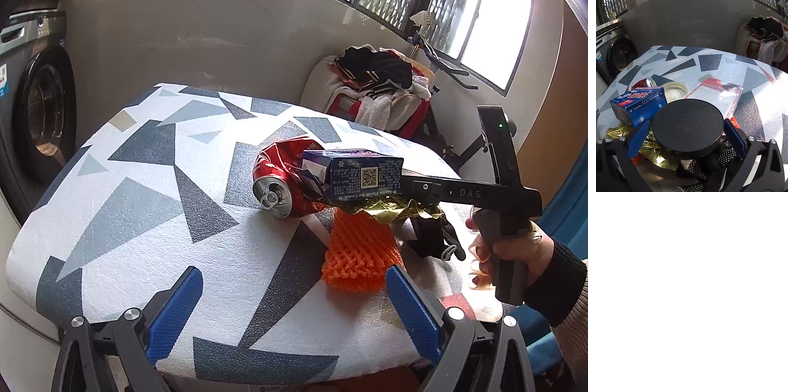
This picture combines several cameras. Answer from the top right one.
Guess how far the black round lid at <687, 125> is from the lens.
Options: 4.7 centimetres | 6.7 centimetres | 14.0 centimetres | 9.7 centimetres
9.7 centimetres
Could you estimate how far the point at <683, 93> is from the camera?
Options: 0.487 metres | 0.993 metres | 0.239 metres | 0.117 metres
0.239 metres
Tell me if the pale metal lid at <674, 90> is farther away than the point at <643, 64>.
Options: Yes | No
No
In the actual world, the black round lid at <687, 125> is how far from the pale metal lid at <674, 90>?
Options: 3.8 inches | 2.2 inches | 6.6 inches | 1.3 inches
6.6 inches
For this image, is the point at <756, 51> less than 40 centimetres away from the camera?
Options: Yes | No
No
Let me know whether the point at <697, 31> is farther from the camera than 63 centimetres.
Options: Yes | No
Yes
